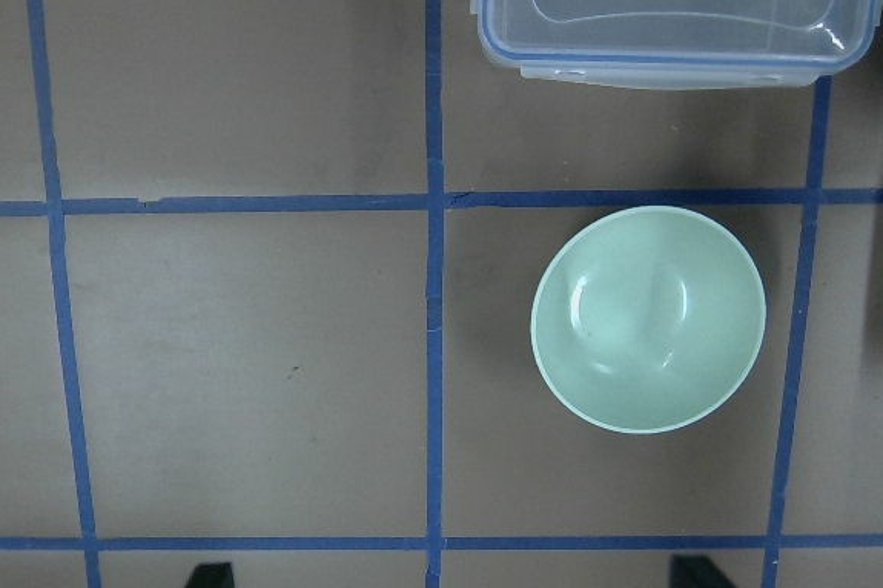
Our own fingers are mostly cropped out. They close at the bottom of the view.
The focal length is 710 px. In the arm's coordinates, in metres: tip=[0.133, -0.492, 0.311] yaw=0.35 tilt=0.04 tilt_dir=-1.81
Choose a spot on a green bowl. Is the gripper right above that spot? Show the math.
Green bowl: at (648, 310)
Where the gripper would land: (424, 337)
Gap right in the image ≈ 0.143 m
Gap up in the image ≈ 0.017 m
Image right, in the arm's axes = (cos(yaw), sin(yaw)) = (cos(0.35), sin(0.35)) = (0.939, 0.343)
Image up, in the arm's axes = (-sin(yaw), cos(yaw)) = (-0.343, 0.939)
Move = gap right × image right + gap up × image up = 0.143 × (0.939, 0.343) + 0.017 × (-0.343, 0.939) = (0.128, 0.065) m
Goal = tip + move = (0.133, -0.492) + (0.128, 0.065) = (0.261, -0.427) m
Length of the move = √(0.128² + 0.065²) = 0.144 m
Lined up (within 0.02 m)? 0.144 ≥ 0.02, so no
